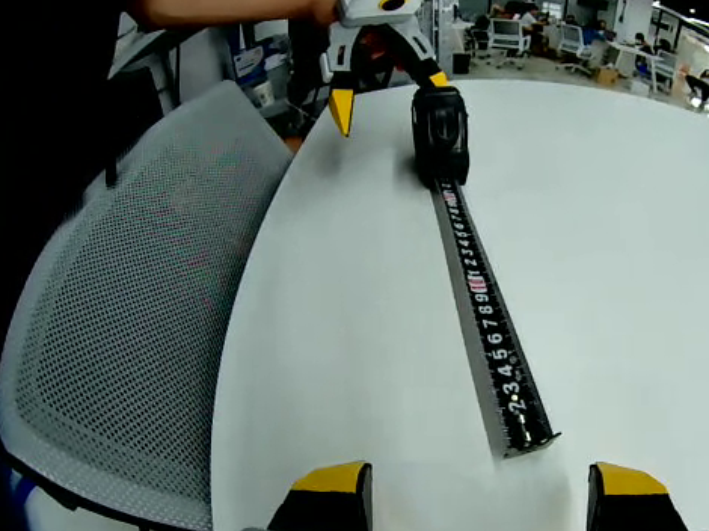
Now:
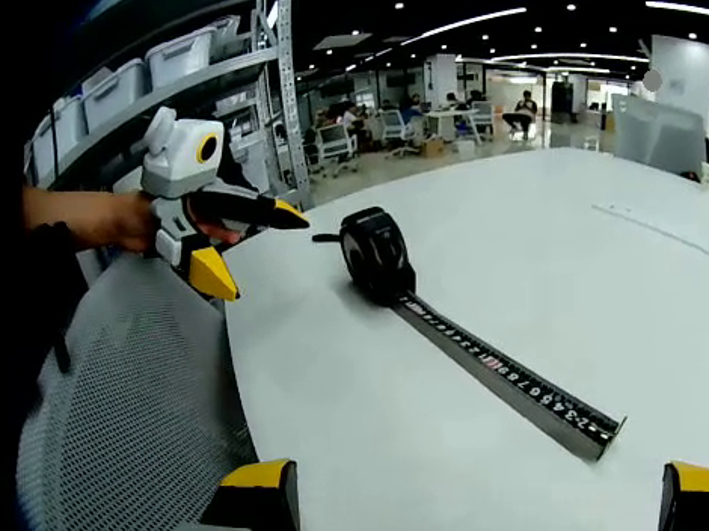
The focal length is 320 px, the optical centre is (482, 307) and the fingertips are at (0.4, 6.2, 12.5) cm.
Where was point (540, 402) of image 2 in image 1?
[490, 353]
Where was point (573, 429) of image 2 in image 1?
[498, 407]
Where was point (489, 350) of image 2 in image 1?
[485, 270]
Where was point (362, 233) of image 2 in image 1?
[425, 106]
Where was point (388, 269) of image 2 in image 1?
[438, 150]
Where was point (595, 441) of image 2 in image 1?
[509, 438]
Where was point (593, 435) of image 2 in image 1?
[515, 428]
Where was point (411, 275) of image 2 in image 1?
[463, 164]
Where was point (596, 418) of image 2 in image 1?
[534, 410]
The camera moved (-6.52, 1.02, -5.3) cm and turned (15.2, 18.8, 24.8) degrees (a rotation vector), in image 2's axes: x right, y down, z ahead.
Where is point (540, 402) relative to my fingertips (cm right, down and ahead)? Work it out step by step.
In image 1: (490, 353)
Lens distortion: small
With the camera's turn undone = (490, 353) rotated by (-15.2, -18.8, -24.8) degrees = (422, 462)
Parallax in x = 422 - 540 = -118 px
Pixels from centre = 422 - 482 = -60 px
Depth = (focal length * move right - pixels from centre * move ahead) / parallax = (320 * (-6.52) - (-60) * (-5.3)) / (-118) = (-2086.4 - 318) / (-118) = -2404.4 / (-118) = 20.4 cm
Right of the camera ~ 3.9 cm
Down from the camera ~ 6.3 cm
From the fingertips = (right, down, depth) - fingertips = (3.9, 6.3, 20.4) - (0.4, 6.2, 12.5) = (3.5, 0.1, 7.9) cm
Would the fingertips close on that exact spot? no
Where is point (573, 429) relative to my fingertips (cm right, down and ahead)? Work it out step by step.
In image 1: (498, 407)
Lens distortion: small
With the camera's turn undone = (498, 407) rotated by (-15.2, -18.8, -24.8) degrees = (457, 517)
Parallax in x = 457 - 573 = -116 px
Pixels from centre = 457 - 482 = -25 px
Depth = (focal length * move right - pixels from centre * move ahead) / parallax = (320 * (-6.52) - (-25) * (-5.3)) / (-116) = (-2086.4 - 132.5) / (-116) = -2218.9 / (-116) = 19.1 cm
Right of the camera ~ 5.9 cm
Down from the camera ~ 7.9 cm
From the fingertips = (right, down, depth) - fingertips = (5.9, 7.9, 19.1) - (0.4, 6.2, 12.5) = (5.5, 1.7, 6.6) cm
Would the fingertips close on that exact spot? no
